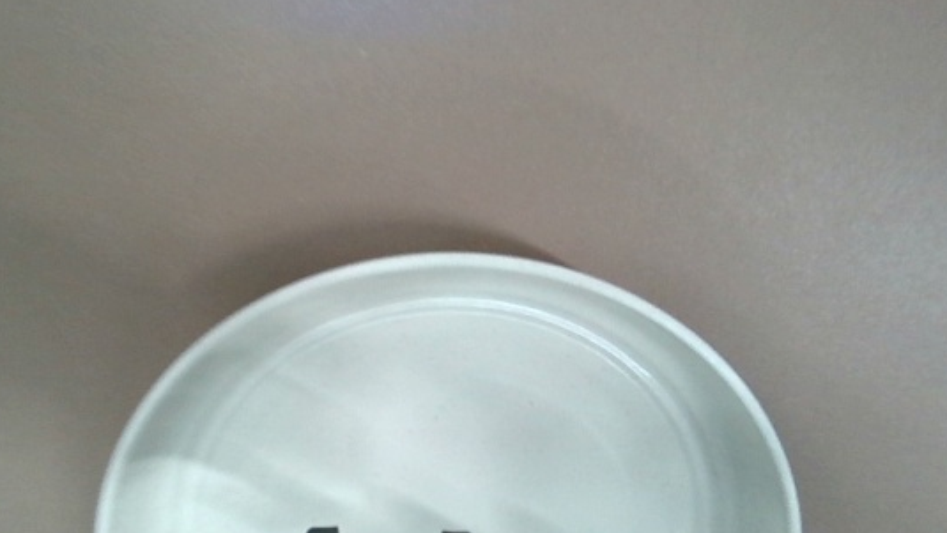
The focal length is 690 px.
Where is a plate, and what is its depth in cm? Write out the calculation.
Position in the image: (395, 401)
Edge pixels: (128, 425), (795, 499)
Apparent span = √((795 − 128)² + (499 − 425)²) = 671 px
Physical span ≈ 17.8 cm
Depth = focal length × physical span / apparent span = 690 × 17.8 / 671 = 18.3 cm
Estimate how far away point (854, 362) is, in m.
0.198
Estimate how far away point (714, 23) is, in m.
0.170
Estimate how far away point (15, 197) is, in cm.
18.3
